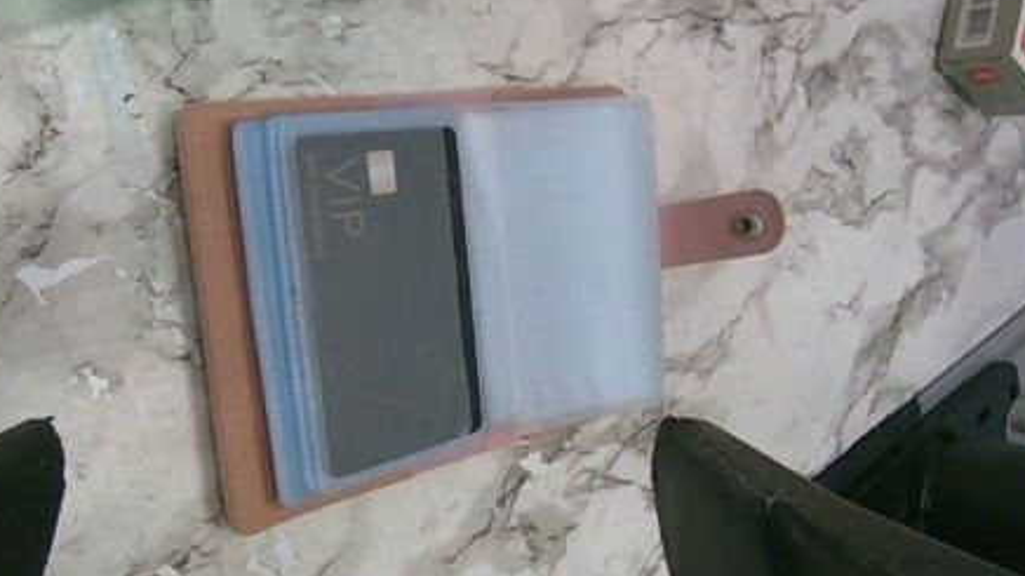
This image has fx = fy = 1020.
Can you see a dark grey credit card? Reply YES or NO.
YES.

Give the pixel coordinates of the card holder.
(210, 304)

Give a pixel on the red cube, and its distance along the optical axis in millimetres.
I can't tell, because I don't see any red cube.

